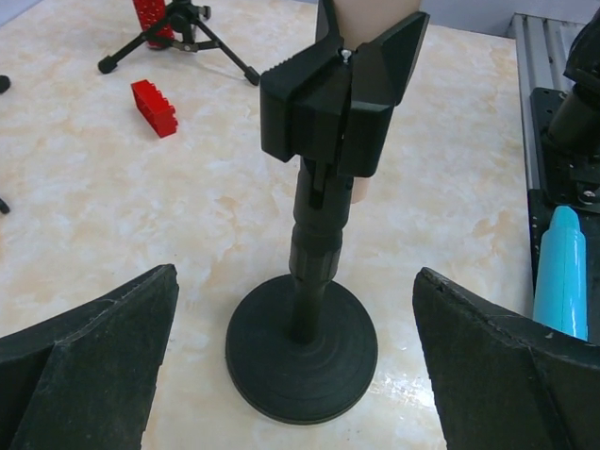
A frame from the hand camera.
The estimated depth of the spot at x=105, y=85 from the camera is 48.6 cm.
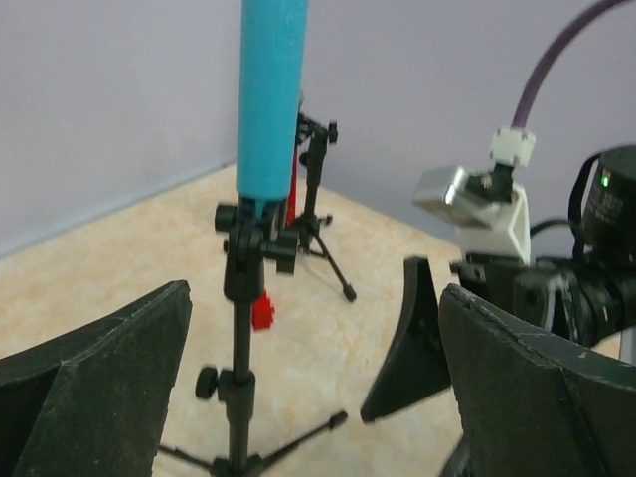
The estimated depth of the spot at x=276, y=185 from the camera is 24.4 cm.
